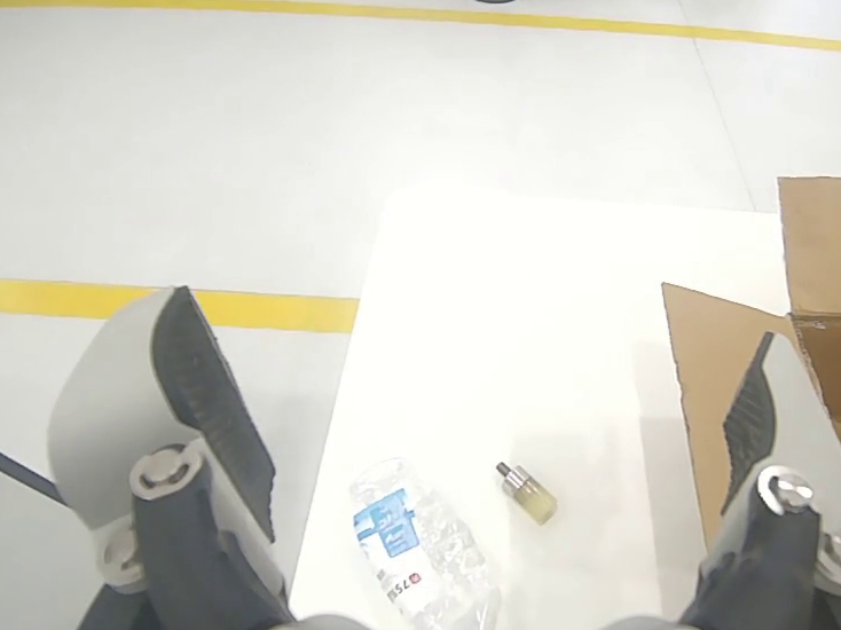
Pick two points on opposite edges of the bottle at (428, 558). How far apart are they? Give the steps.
Actual span: about 8.3 cm
Endpoints: (381, 586), (471, 534)
Span in pixels = sqrt((471 - 381)^2 + (586 - 534)^2) = 104 px
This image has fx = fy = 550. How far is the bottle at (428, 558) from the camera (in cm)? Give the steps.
Distance from the camera = focal length * actual span / span in pixels = 550 * 8.3 / 104 = 43.9 cm
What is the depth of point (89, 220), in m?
1.458
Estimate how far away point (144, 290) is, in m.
1.333
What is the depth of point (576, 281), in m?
0.646
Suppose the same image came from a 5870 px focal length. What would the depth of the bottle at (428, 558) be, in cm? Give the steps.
Distance from the camera = focal length * actual span / span in pixels = 5870 * 8.3 / 104 = 468.5 cm
